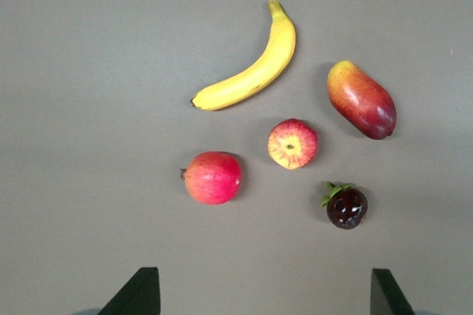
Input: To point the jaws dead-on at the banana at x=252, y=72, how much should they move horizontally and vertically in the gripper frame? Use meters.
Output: 0.04 m left, 0.14 m up.
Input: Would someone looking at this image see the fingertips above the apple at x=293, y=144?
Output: No.
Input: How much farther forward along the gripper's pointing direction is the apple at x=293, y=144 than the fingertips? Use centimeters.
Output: 32 cm.
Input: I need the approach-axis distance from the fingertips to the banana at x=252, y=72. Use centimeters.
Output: 35 cm.
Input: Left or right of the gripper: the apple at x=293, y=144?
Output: Right.
